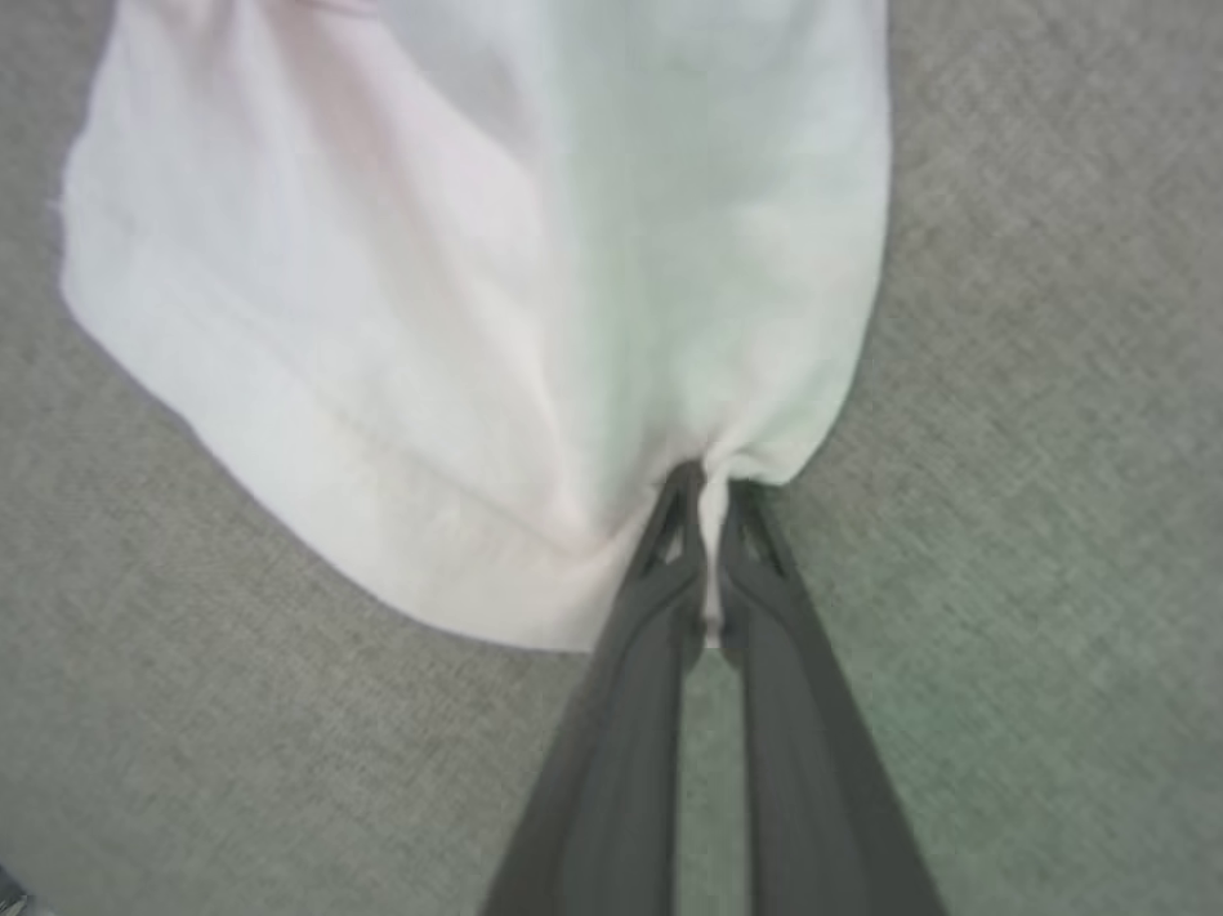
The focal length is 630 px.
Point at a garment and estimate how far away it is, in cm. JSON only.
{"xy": [476, 222], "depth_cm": 8.6}
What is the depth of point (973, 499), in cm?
9.1
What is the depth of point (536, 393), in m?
0.09
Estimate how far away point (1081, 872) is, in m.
0.10
